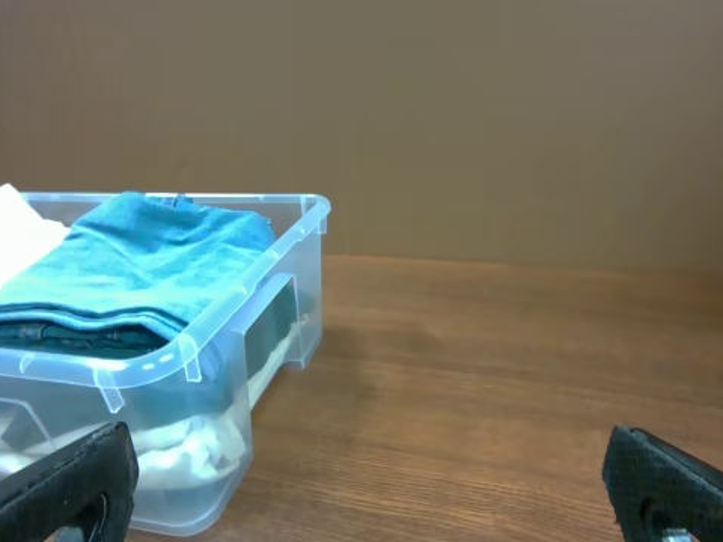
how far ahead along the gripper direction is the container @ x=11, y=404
13.3 centimeters
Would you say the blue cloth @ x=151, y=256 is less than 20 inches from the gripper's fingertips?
Yes
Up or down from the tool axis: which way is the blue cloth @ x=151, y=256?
Down
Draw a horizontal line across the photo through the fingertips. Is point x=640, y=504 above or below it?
Below
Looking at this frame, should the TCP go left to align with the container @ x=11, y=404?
Yes
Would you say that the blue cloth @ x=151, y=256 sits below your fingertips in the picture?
No
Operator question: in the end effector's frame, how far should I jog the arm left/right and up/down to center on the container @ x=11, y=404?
Left by 20.1 centimeters and down by 10.3 centimeters
